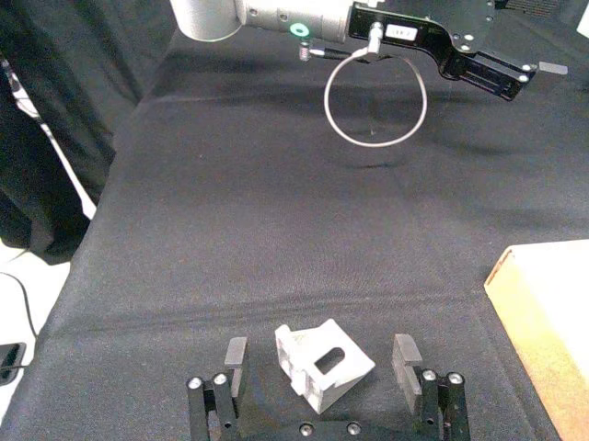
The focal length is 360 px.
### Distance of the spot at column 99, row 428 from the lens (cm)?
Maybe 18.1 centimetres.

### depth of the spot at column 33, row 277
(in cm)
Estimated at 106.5 centimetres.

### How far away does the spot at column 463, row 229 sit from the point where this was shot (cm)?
Roughly 26.7 centimetres.

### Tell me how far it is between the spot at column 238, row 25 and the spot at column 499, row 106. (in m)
Looks like 0.283 metres.

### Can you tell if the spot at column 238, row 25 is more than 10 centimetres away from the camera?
Yes.

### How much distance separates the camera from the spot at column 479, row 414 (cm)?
It's 18.3 centimetres away.

